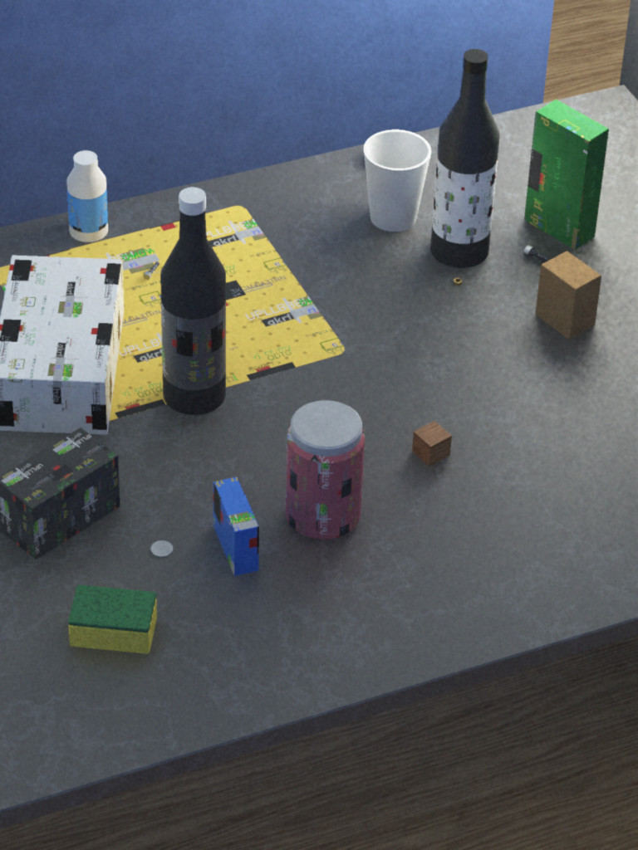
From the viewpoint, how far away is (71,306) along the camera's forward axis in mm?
2957

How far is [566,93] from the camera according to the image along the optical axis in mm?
4510

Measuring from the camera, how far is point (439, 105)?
3.71 meters

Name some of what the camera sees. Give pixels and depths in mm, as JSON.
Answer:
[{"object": "box", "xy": [60, 344], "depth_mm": 2906}, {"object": "jar", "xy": [324, 470], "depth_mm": 2718}]

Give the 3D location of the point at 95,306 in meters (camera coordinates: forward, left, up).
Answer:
(2.958, 0.269, 0.142)

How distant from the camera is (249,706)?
2614 millimetres

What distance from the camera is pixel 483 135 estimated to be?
303.7cm

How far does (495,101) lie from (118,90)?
0.63 m

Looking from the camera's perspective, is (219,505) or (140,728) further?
(219,505)

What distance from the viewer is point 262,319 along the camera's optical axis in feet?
10.10

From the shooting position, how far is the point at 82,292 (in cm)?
297.7

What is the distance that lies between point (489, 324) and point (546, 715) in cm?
63.0

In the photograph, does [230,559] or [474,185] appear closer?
[230,559]

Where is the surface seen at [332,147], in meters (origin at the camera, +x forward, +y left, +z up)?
(3.683, -0.021, 0.416)

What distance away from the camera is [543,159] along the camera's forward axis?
3157 millimetres

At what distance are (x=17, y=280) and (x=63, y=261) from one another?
66 mm

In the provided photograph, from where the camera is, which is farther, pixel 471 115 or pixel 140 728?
pixel 471 115

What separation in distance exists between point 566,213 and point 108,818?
1.00 metres
